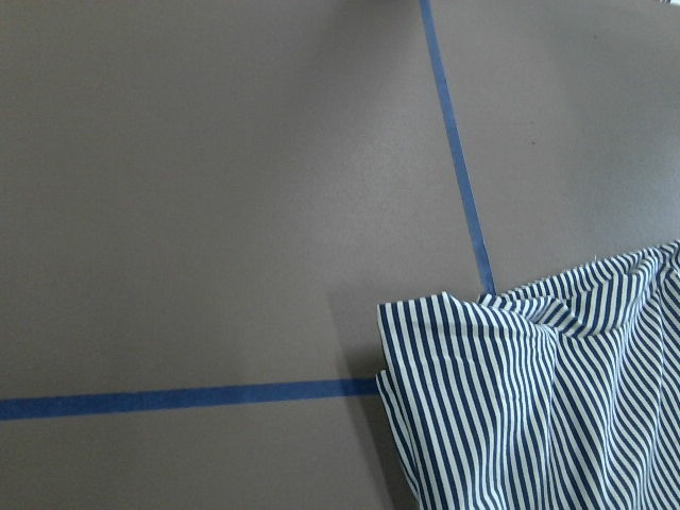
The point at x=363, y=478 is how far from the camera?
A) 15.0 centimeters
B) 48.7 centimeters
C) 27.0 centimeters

C)

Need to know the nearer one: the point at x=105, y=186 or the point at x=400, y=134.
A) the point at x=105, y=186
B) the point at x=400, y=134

A)

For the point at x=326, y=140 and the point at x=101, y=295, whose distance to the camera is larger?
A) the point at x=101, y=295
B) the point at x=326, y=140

B)

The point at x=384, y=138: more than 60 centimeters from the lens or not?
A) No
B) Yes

A)

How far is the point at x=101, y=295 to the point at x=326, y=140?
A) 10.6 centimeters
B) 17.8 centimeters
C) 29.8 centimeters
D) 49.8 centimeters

B)

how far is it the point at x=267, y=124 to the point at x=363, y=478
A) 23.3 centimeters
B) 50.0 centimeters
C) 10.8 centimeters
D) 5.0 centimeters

A)

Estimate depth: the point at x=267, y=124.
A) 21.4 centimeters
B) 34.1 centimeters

B)

